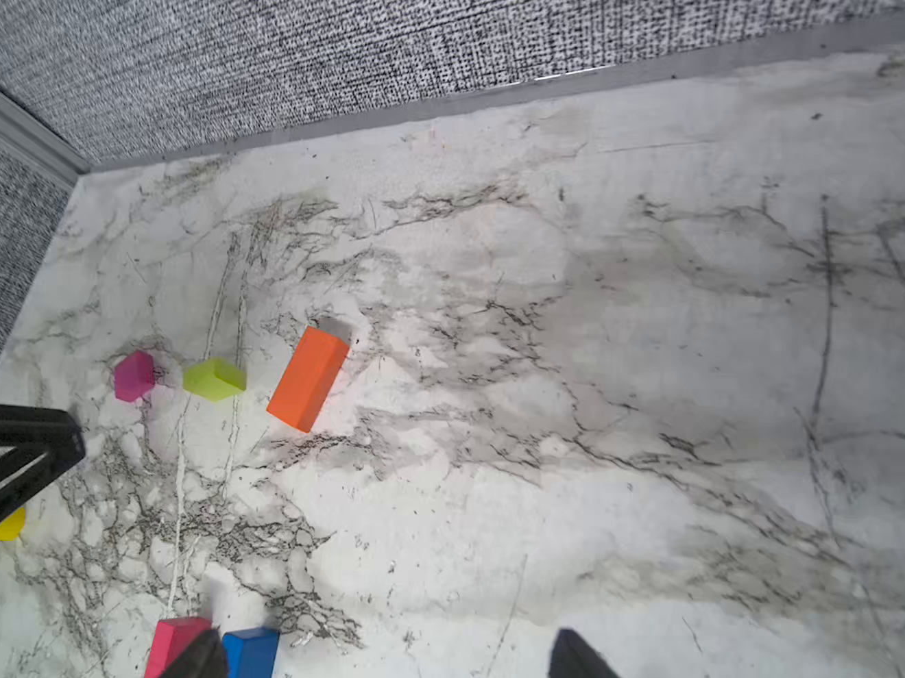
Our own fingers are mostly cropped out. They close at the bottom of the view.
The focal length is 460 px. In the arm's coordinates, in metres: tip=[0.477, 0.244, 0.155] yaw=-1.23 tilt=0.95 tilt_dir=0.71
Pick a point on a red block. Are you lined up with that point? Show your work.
Red block: pixel (177, 631)
Spot straight below the gripper: (520, 625)
Offset right in the picture ≈ -0.191 m
Offset up in the picture ≈ -0.006 m
Picture right, in the arm's axes = (cos(yaw), sin(yaw)) = (cos(-1.23), sin(-1.23)) = (0.334, -0.942)
Picture up, in the arm's axes = (-sin(yaw), cos(yaw)) = (0.942, 0.334)
Move = offset right * picture right + offset up * picture up = -0.191 * (0.334, -0.942) + (-0.006) * (0.942, 0.334) = (-0.069, 0.178) m
Target = tip + move = (0.477, 0.244) + (-0.069, 0.178) = (0.408, 0.422) m
Length of the move = sqrt((-0.069)^2 + 0.178^2) = 0.191 m
Lined up (within 0.02 m)? 0.191 >= 0.02, so no
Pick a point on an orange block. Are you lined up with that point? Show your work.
Orange block: pixel (319, 357)
Spot straight below the gripper: (520, 625)
Offset right in the picture ≈ -0.105 m
Offset up in the picture ≈ 0.142 m
Picture right, in the arm's axes = (cos(yaw), sin(yaw)) = (cos(-1.23), sin(-1.23)) = (0.334, -0.942)
Picture up, in the arm's axes = (-sin(yaw), cos(yaw)) = (0.942, 0.334)
Move = offset right * picture right + offset up * picture up = -0.105 * (0.334, -0.942) + 0.142 * (0.942, 0.334) = (0.099, 0.146) m
Target = tip + move = (0.477, 0.244) + (0.099, 0.146) = (0.576, 0.390) m
Length of the move = sqrt(0.099^2 + 0.146^2) = 0.176 m
Lined up (within 0.02 m)? 0.176 >= 0.02, so no
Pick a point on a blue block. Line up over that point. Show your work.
Blue block: pixel (250, 646)
Spot straight below the gripper: (520, 625)
Offset right in the picture ≈ -0.139 m
Offset up in the picture ≈ -0.011 m
Picture right, in the arm's axes = (cos(yaw), sin(yaw)) = (cos(-1.23), sin(-1.23)) = (0.334, -0.942)
Picture up, in the arm's axes = (-sin(yaw), cos(yaw)) = (0.942, 0.334)
Move = offset right * picture right + offset up * picture up = -0.139 * (0.334, -0.942) + (-0.011) * (0.942, 0.334) = (-0.057, 0.127) m
Target = tip + move = (0.477, 0.244) + (-0.057, 0.127) = (0.420, 0.371) m
Length of the move = sqrt((-0.057)^2 + 0.127^2) = 0.139 m
Lined up already (within 0.02 m)? 0.139 >= 0.02, so no
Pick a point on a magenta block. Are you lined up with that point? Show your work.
Magenta block: pixel (136, 381)
Spot straight below the gripper: (520, 625)
Offset right in the picture ≈ -0.287 m
Offset up in the picture ≈ 0.164 m
Picture right, in the arm's axes = (cos(yaw), sin(yaw)) = (cos(-1.23), sin(-1.23)) = (0.334, -0.942)
Picture up, in the arm's axes = (-sin(yaw), cos(yaw)) = (0.942, 0.334)
Move = offset right * picture right + offset up * picture up = -0.287 * (0.334, -0.942) + 0.164 * (0.942, 0.334) = (0.059, 0.325) m
Target = tip + move = (0.477, 0.244) + (0.059, 0.325) = (0.536, 0.569) m
Length of the move = sqrt(0.059^2 + 0.325^2) = 0.330 m
Lined up (within 0.02 m)? 0.330 >= 0.02, so no
